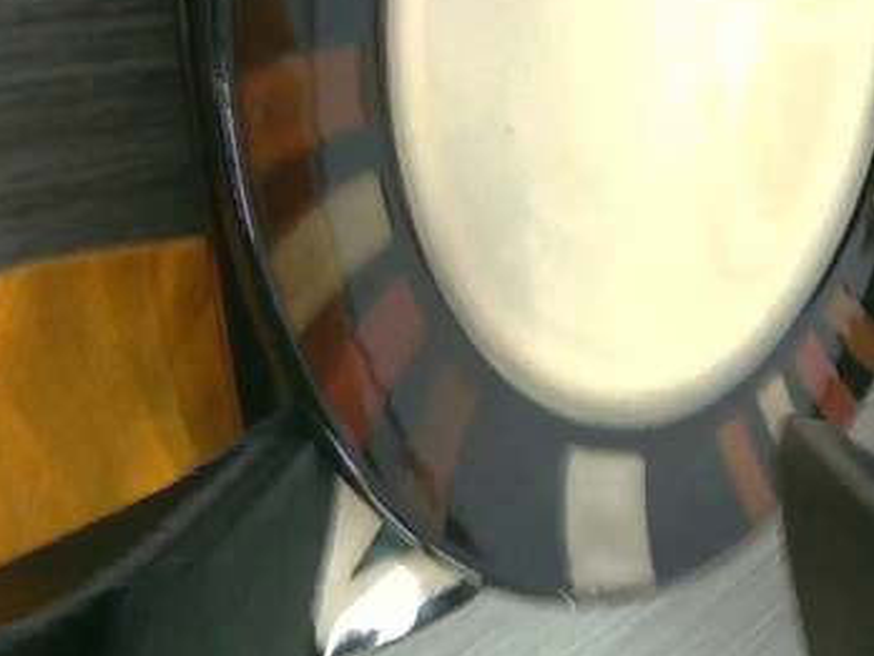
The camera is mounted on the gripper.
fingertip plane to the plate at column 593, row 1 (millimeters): 76
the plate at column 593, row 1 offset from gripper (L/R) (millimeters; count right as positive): 7
